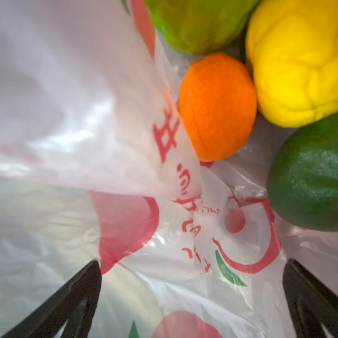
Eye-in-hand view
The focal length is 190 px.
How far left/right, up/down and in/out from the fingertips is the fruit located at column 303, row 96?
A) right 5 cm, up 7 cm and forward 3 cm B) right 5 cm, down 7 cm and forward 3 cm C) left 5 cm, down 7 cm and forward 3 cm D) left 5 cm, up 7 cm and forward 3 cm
A

